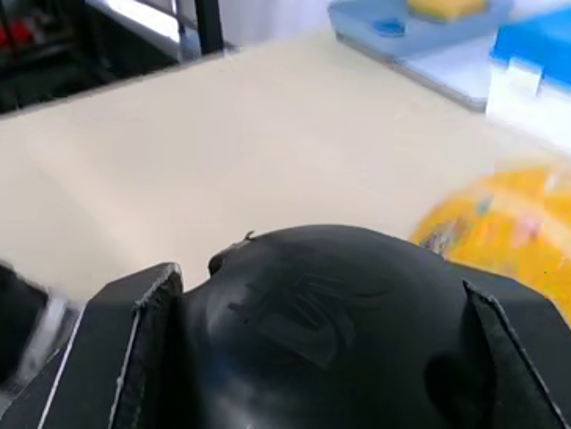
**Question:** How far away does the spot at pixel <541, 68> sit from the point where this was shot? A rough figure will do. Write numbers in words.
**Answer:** Sixty centimetres

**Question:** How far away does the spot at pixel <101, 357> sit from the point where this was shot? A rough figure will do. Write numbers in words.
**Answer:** Seven centimetres

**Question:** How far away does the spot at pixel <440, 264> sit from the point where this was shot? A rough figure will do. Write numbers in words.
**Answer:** Nine centimetres

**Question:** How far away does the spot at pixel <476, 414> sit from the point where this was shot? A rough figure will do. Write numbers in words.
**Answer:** Seven centimetres

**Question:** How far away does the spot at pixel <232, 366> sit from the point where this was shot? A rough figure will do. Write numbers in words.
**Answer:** Seven centimetres

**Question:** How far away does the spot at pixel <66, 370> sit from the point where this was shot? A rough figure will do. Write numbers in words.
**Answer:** Seven centimetres

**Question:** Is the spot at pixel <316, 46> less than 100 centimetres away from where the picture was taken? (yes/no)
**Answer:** Yes

